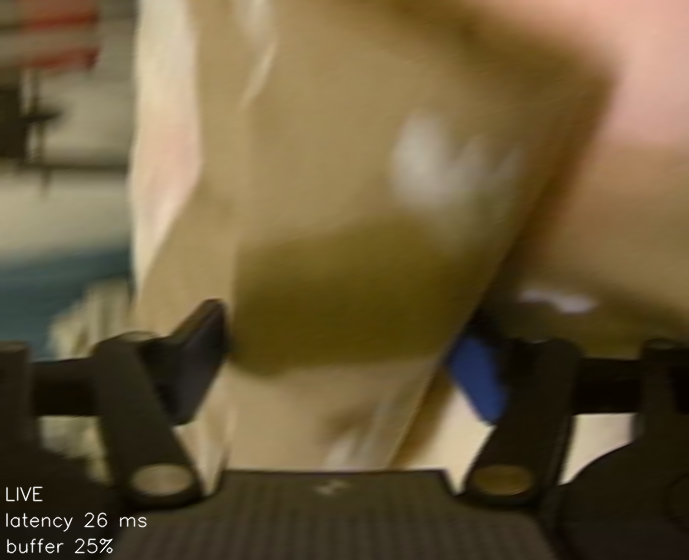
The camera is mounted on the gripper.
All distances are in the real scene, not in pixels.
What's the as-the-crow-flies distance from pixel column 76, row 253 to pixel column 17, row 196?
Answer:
1 foot.
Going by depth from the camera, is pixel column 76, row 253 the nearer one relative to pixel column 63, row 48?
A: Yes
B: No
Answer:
B
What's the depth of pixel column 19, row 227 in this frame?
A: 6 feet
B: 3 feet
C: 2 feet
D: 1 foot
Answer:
A
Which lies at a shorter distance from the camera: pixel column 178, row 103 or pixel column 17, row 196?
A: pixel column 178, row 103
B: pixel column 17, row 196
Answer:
A
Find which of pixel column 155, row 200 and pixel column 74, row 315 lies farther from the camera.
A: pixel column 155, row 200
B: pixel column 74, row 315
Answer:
B
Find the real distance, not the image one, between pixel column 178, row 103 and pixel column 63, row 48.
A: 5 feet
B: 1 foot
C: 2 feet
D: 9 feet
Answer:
C
